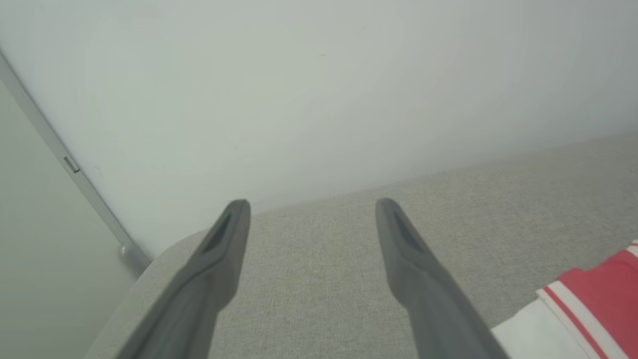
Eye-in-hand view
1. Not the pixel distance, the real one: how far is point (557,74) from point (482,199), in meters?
Roughly 0.352 meters in a straight line.
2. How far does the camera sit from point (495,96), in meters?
About 0.547 meters.
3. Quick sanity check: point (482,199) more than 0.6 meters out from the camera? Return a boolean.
false
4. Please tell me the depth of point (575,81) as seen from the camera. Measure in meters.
Point (575,81) sits about 0.525 meters away.
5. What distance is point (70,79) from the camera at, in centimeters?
I'd estimate 58.4 centimeters.
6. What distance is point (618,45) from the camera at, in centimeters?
Around 49.3 centimeters.
